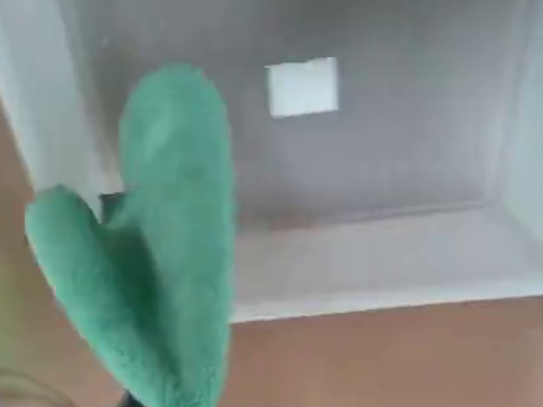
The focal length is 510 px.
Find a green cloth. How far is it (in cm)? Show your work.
Position in the image: (139, 277)
Edges: (34, 252), (232, 252)
Apparent size = 232 - 34 = 198 px
Actual size: about 6.8 cm
Distance from the camera = focal length * actual size / apparent size = 510 * 6.8 / 198 = 17.5 cm
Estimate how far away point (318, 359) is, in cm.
52.2
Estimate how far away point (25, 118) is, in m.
0.27
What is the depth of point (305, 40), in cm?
33.2
